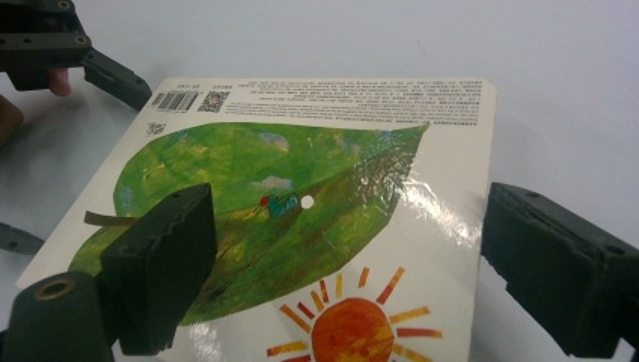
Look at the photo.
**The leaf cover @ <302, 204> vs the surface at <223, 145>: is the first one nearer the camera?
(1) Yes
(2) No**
1

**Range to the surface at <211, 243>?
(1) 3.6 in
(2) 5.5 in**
1

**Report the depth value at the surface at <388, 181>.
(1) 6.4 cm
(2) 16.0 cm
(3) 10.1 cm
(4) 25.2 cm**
3

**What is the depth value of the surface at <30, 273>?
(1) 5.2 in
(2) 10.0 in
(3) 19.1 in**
1

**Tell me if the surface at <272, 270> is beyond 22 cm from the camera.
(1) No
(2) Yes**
1

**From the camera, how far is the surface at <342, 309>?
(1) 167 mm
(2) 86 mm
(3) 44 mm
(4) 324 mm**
2

